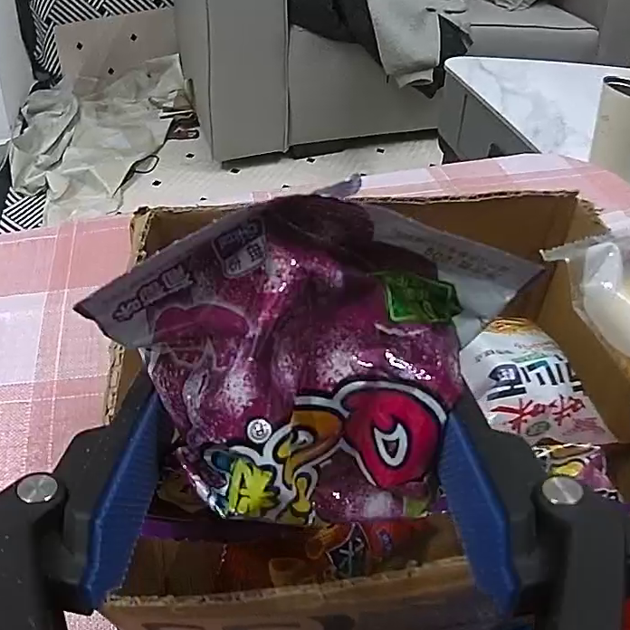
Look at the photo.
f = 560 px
The vertical direction in the picture that takes the purple candy bag seen at column 303, row 332 to the cardboard box seen at column 429, row 610 is down.
Compared with the cardboard box seen at column 429, row 610, the purple candy bag seen at column 303, row 332 sits to the left in the photo.
